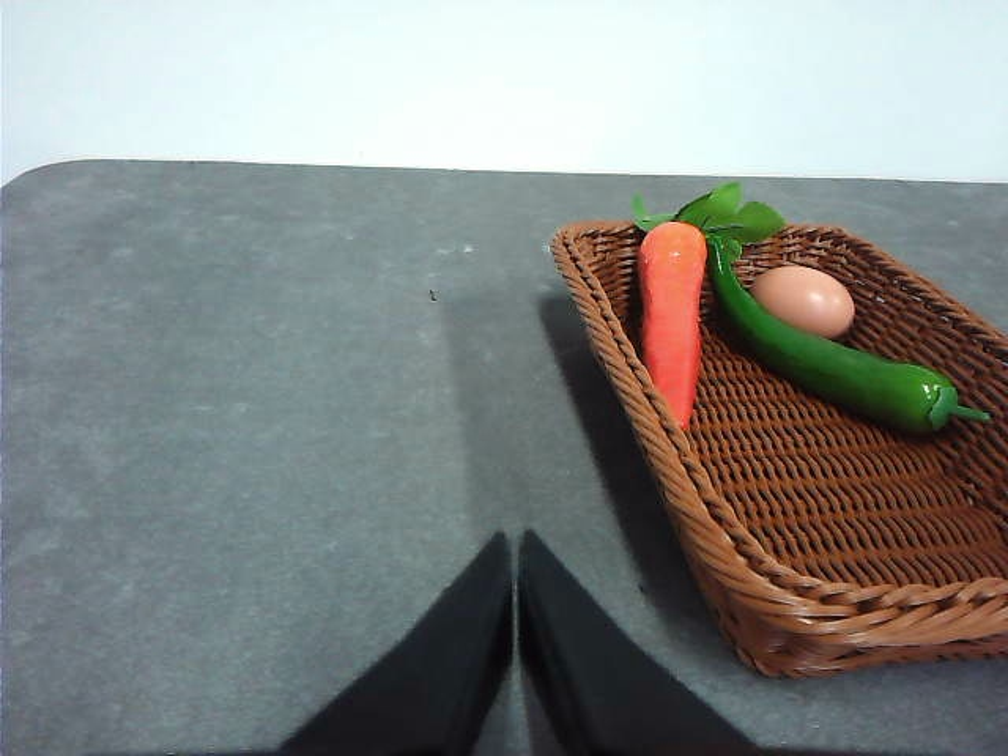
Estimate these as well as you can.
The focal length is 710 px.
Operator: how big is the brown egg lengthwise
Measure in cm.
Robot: 5.6 cm
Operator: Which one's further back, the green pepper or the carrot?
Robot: The carrot
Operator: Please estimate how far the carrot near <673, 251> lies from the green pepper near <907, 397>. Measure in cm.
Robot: 13.5 cm
